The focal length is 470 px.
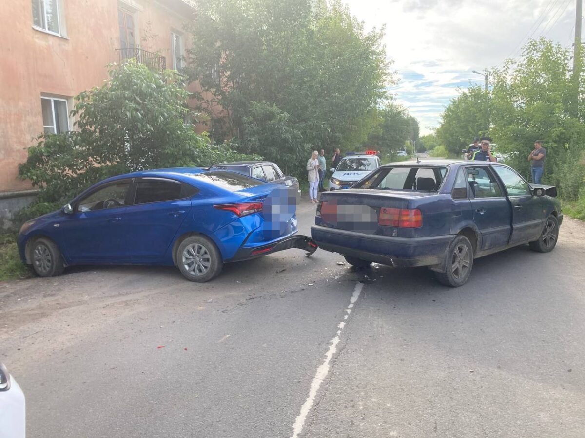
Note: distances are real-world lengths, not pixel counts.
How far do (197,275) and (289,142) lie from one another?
12.1 meters

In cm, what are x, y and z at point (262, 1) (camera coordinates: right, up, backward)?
(-112, 816, -1775)

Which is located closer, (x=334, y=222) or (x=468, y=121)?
(x=334, y=222)

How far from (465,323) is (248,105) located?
1523cm

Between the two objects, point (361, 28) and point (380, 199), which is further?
point (361, 28)

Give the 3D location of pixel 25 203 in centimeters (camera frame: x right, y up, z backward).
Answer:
(-633, 36, -1123)

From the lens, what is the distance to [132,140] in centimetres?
1075

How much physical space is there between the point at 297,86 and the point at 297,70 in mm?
601

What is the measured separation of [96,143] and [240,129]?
29.9 feet

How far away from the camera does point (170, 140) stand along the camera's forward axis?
10734 millimetres

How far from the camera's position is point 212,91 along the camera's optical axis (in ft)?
63.3

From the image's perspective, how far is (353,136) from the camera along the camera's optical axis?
3134 centimetres

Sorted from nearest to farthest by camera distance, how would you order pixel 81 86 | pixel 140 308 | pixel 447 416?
pixel 447 416 < pixel 140 308 < pixel 81 86

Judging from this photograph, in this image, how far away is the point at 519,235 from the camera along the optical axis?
23.3ft

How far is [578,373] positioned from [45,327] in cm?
511

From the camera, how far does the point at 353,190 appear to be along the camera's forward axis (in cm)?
655

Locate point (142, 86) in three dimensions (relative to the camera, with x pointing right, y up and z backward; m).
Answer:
(-3.12, 2.76, -9.88)

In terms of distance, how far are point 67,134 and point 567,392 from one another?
10.7m

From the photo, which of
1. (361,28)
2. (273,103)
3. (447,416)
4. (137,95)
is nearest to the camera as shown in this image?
(447,416)

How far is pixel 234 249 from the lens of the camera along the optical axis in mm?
6219

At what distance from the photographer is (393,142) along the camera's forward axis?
64.7 m

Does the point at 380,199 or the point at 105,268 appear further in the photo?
the point at 105,268

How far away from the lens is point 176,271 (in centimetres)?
714
